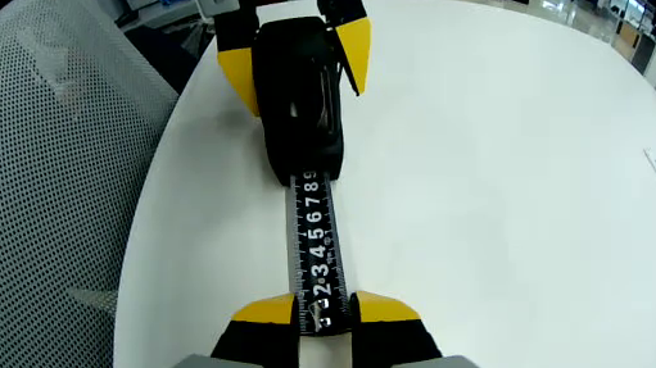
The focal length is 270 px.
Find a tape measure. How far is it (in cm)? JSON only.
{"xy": [321, 292], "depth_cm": 11.6}
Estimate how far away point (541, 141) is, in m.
0.186
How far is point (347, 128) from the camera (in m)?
0.201
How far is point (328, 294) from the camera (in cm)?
11.6
